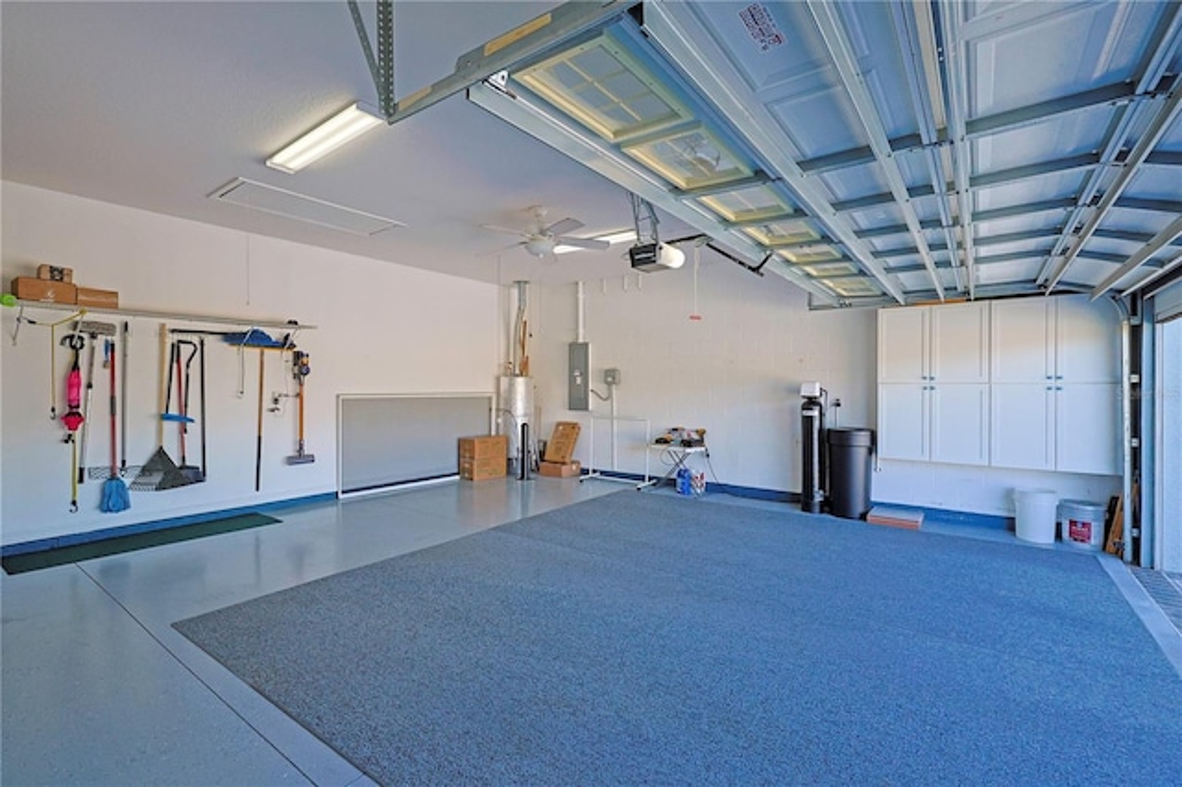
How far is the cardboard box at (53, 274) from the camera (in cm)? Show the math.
Edges: (36, 271), (73, 276)
Physical size ≈ 30.2 cm
Size in pixels = √((73 − 36)² + (276 − 271)²) = 37 px
Focal length ≈ 550 px
Depth = focal length × physical size ÷ size in pixels = 550 × 30.2 ÷ 37 = 448.9 cm
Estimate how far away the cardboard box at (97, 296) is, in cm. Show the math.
Edges: (77, 296), (118, 300)
Physical size ≈ 36.4 cm
Size in pixels = √((118 − 77)² + (300 − 296)²) = 41 px
Depth = focal length × physical size ÷ size in pixels = 550 × 36.4 ÷ 41 = 488.3 cm
